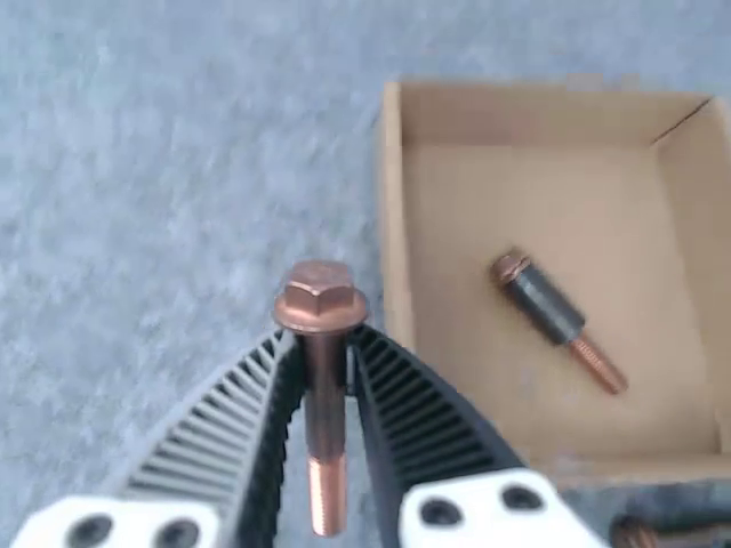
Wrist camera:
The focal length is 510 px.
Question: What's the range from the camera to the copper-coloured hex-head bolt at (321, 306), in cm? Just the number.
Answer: 10

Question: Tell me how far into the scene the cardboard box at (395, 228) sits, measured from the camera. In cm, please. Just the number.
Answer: 19

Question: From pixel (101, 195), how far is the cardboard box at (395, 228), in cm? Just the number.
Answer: 13

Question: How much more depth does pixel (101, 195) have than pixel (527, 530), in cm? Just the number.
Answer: 16

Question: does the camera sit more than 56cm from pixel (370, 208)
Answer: Nope.

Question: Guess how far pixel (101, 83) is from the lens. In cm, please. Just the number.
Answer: 24

